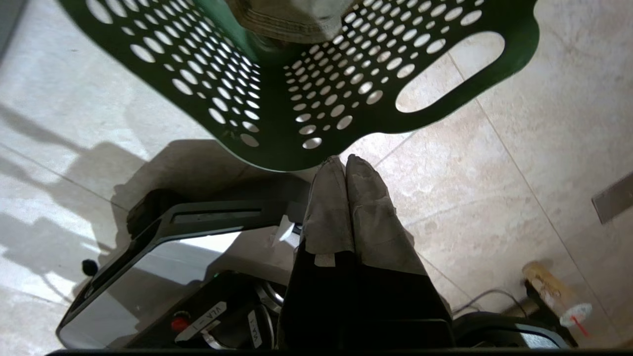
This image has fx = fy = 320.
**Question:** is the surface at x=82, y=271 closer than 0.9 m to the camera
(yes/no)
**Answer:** yes

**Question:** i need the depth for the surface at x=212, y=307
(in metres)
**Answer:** Roughly 0.552 m.

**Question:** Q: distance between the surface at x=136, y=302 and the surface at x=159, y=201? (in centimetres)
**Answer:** The distance is about 18.5 cm.

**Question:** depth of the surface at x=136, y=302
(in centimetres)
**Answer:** The surface at x=136, y=302 sits about 52.3 cm away.

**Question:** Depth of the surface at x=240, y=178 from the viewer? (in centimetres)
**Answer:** Its depth is about 66.8 cm.

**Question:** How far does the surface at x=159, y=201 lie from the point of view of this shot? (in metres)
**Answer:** Depth: 0.618 m.

